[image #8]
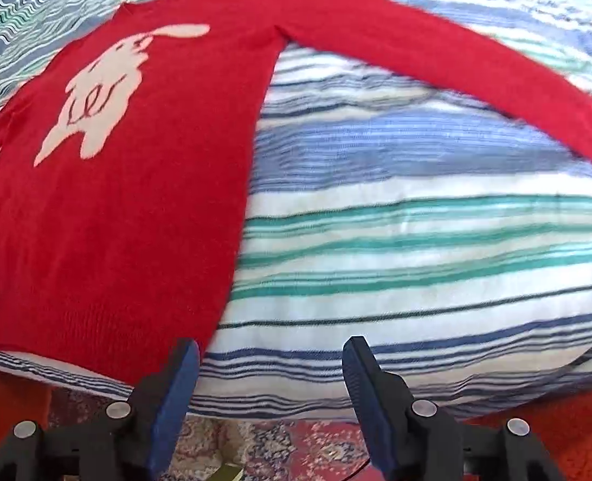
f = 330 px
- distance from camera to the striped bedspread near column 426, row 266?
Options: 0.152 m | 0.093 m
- 0.152 m
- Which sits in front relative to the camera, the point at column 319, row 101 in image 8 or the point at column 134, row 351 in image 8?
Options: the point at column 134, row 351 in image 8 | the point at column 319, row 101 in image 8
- the point at column 134, row 351 in image 8
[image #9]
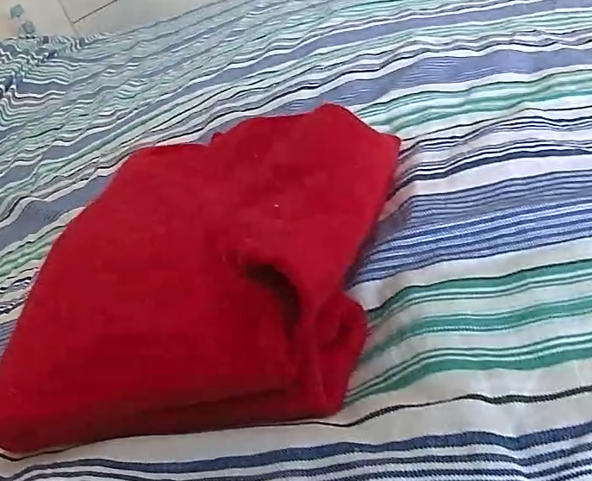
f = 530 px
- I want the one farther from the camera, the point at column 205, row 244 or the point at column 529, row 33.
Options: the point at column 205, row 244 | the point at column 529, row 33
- the point at column 529, row 33
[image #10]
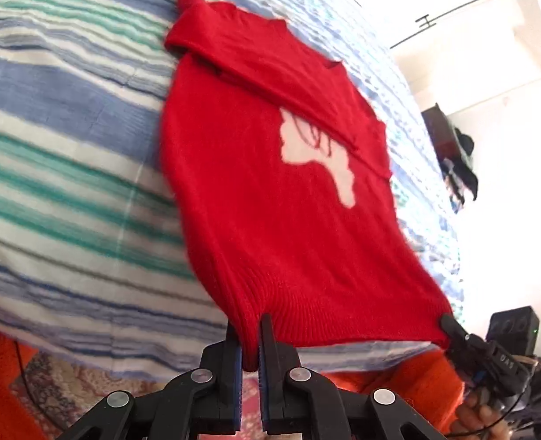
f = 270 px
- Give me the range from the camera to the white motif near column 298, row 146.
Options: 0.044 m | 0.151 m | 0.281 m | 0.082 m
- 0.281 m
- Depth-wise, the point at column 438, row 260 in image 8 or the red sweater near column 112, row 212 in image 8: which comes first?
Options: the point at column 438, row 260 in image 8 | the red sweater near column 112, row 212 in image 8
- the point at column 438, row 260 in image 8
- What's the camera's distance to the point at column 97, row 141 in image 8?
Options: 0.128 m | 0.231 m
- 0.231 m
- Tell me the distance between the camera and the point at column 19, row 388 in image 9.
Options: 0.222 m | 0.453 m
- 0.222 m
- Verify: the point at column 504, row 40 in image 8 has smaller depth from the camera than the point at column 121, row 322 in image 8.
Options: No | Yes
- No
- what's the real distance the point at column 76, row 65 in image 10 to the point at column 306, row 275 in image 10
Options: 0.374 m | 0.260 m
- 0.260 m
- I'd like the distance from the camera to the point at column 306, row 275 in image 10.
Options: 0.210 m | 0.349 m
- 0.210 m
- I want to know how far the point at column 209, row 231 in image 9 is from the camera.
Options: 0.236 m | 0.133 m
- 0.236 m
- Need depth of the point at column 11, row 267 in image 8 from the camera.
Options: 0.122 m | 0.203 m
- 0.203 m
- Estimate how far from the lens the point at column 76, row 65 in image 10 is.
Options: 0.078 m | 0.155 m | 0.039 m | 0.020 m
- 0.155 m
